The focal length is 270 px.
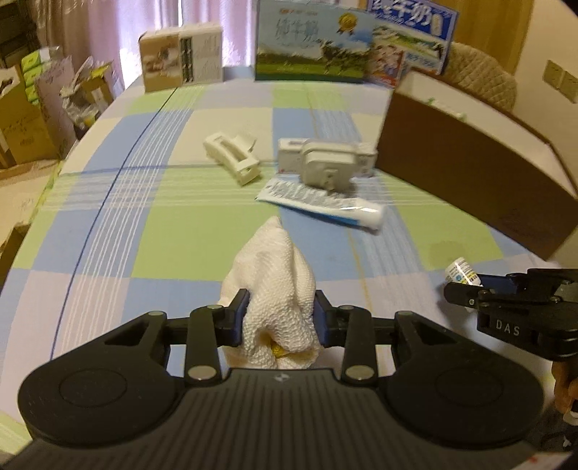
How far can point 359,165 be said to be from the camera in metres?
0.334

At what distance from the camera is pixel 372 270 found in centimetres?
25.2

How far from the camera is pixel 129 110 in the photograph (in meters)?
0.441

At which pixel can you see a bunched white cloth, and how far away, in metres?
[276,274], 0.127 metres

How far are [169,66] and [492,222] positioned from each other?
0.660 meters

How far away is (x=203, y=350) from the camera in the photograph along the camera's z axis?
7.0cm

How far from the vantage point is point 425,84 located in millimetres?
425

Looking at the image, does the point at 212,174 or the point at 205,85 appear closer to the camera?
the point at 212,174

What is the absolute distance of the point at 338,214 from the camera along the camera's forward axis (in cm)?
27.6

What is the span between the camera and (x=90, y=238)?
0.815ft

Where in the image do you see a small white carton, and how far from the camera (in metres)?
[289, 155], 0.321 metres

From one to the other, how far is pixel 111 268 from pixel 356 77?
2.145 ft

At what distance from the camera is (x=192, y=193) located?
11.94 inches

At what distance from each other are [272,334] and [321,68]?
0.614m

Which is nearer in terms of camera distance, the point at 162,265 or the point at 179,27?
the point at 162,265

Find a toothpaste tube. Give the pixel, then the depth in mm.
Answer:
(321, 204), 286 mm

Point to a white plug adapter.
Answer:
(327,166)

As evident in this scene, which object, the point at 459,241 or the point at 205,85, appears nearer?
the point at 459,241

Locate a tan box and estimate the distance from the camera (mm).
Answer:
(180,56), 454 mm

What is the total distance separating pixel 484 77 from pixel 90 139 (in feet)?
3.568

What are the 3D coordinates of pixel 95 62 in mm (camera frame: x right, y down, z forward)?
(-1103, -990, 1072)

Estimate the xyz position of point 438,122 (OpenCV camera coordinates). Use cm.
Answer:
(18.8, -12.9, 26.7)
